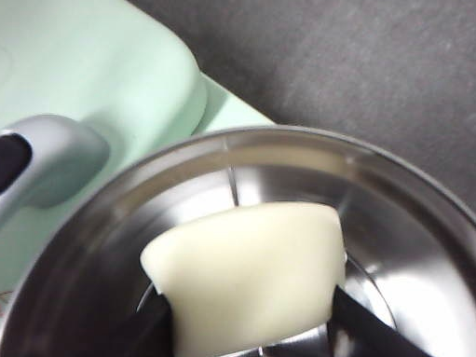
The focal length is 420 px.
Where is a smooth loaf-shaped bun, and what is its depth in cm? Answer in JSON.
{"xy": [243, 271], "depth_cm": 10.8}
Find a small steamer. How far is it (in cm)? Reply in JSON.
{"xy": [429, 258], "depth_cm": 12.4}
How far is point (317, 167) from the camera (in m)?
0.131
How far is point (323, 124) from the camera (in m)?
0.279
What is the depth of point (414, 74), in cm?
28.5
